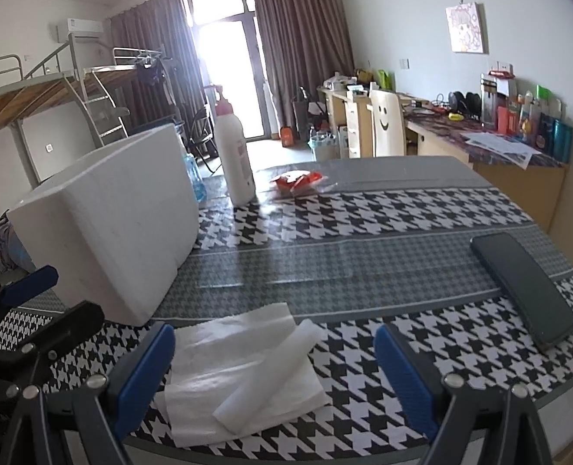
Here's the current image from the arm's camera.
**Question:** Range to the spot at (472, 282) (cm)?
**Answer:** 22.2 cm.

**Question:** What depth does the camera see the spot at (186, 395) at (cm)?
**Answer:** 15.7 cm.

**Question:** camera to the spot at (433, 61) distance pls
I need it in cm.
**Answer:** 130.1 cm.

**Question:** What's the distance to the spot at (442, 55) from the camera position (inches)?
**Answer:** 46.0 in.

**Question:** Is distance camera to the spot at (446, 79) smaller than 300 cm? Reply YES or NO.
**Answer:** YES.

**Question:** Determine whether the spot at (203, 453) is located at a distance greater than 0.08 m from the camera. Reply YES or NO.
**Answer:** YES.

